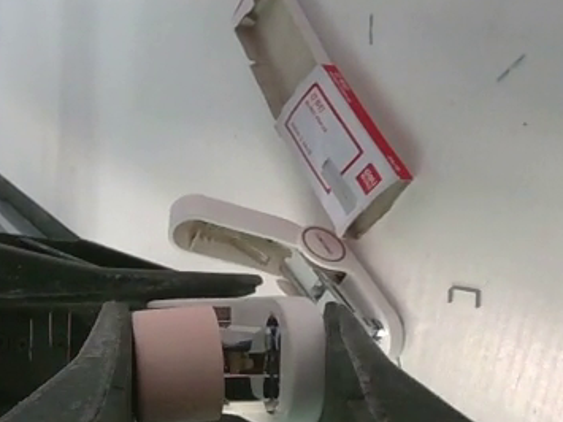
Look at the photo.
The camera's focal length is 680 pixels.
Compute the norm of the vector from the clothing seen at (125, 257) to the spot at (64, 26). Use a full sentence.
The camera can't see the clothing from here.

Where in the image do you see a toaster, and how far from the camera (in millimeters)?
I don't see the toaster anywhere in the frame.

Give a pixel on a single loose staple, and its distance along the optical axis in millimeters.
(473, 291), 254 millimetres

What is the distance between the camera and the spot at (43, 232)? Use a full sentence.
The distance between the lens and the spot at (43, 232) is 616 millimetres.

